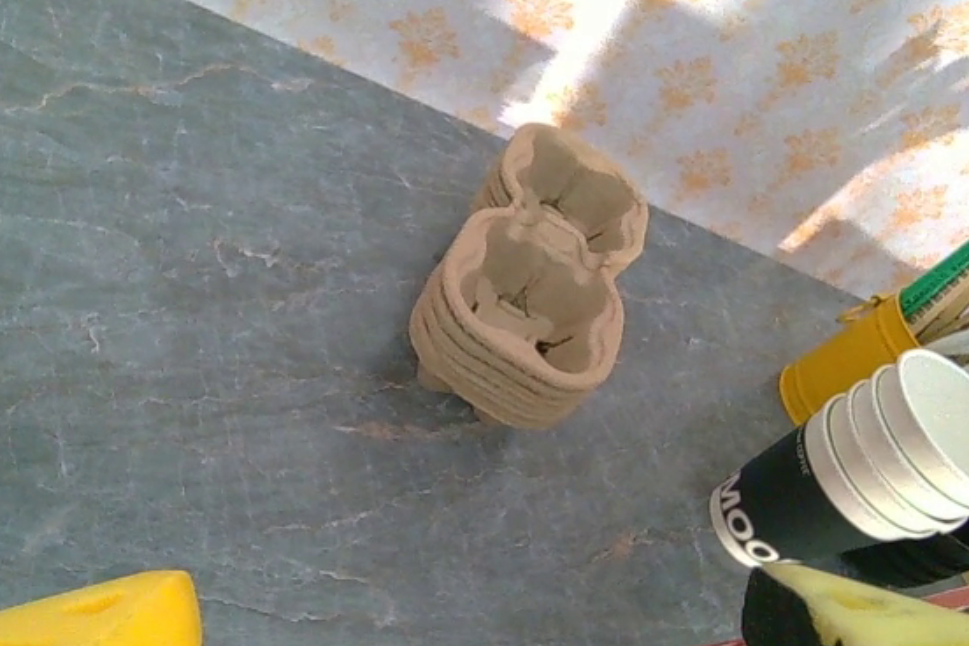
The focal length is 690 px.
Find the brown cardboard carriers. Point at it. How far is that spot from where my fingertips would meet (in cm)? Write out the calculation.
Where the fingertips would meet: pixel (467, 603), depth ≈ 9.4 cm
Brown cardboard carriers: pixel (529, 304), depth ≈ 41.9 cm
Forward = object depth − fingertip depth = 41.9 − 9.4 = 32.5 cm
Right of the fingertips ≈ 4.2 cm
Down from the fingertips ≈ -6.1 cm
Straight-line distance = √(forward² + right² + down²) = √(32.5² + 4.2² + (-6.1)²) = 33.3 cm
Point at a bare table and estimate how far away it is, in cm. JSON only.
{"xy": [167, 278], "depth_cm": 38.1}
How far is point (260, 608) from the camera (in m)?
0.31
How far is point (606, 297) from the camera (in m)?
0.40
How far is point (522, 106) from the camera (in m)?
0.60
